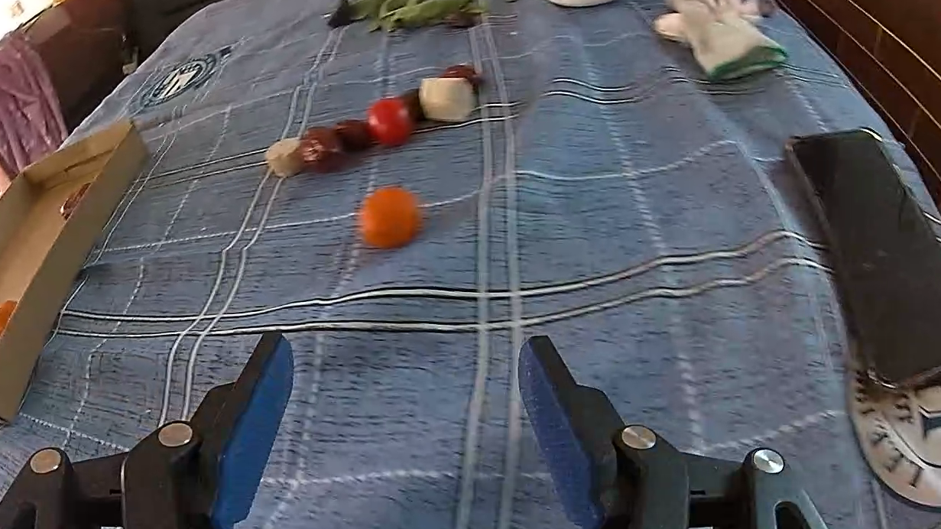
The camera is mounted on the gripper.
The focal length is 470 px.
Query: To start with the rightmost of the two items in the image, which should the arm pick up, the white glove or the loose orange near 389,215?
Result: the white glove
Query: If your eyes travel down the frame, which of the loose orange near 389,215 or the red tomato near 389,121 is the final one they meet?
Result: the loose orange
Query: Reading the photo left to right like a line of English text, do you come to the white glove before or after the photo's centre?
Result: after
